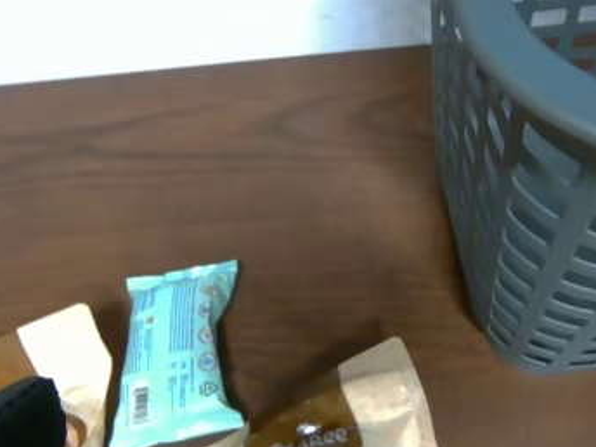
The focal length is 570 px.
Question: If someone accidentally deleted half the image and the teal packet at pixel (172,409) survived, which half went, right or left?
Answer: right

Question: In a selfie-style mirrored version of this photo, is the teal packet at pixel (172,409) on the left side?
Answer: no

